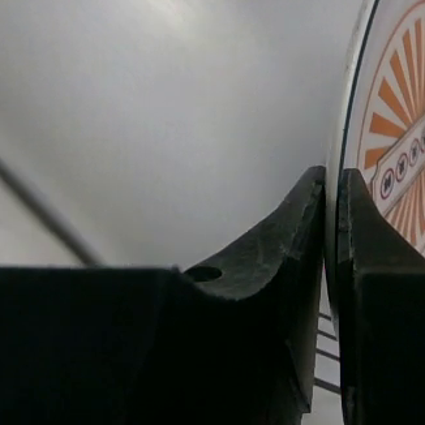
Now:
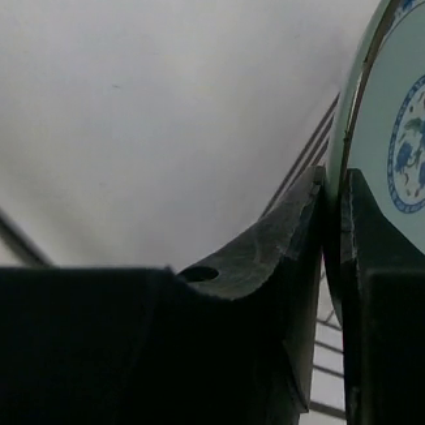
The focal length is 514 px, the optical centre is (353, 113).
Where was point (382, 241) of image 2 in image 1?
on the gripper
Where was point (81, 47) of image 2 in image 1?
[141, 93]
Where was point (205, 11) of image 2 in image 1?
[238, 55]
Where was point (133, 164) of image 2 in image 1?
[187, 189]
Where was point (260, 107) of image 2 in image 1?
[289, 133]
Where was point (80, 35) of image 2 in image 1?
[140, 83]
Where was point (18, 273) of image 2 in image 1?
on the gripper
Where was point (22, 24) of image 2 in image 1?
[96, 77]
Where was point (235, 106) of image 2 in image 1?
[268, 133]
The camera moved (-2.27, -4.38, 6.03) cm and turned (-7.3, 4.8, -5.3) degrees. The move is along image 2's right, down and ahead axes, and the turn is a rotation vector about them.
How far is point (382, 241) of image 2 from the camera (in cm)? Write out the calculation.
Match in image 1: it moves with the camera, so can't triangulate
Depth ≈ 9.0 cm
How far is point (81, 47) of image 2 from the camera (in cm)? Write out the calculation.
Match in image 1: (141, 93)
Lens distortion: small
Corrected for the turn = (141, 93) rotated by (7.3, -4.8, 5.3) degrees = (91, 2)
Parallax in y = 2 − 47 = -45 px
Pixels from centre = 2 − 113 = -111 px
Depth = (focal length × move down − pixels from centre × move ahead) / parallax = (514 × (-4.38) − (-111) × 6.03) / (-45) = (-2251.32 − (-669.33)) / (-45) = -1581.99 / (-45) = 35.2 cm
